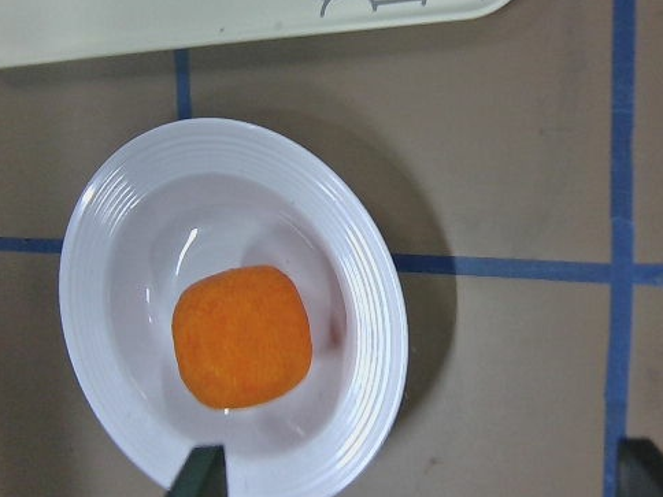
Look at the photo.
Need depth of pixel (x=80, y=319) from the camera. Roughly 39.9 centimeters.
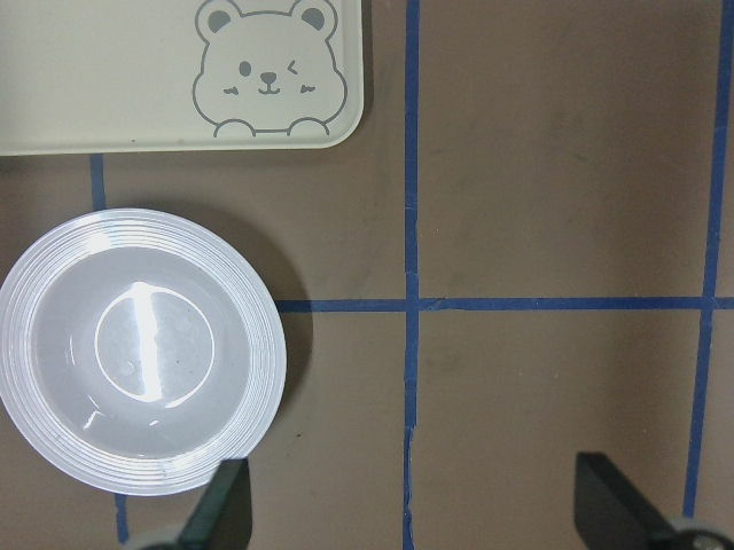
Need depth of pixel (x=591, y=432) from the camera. Roughly 44.1 centimeters.
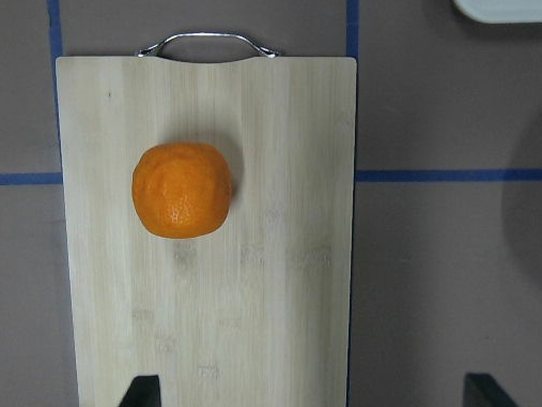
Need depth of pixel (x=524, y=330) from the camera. Roughly 44.0 centimeters.
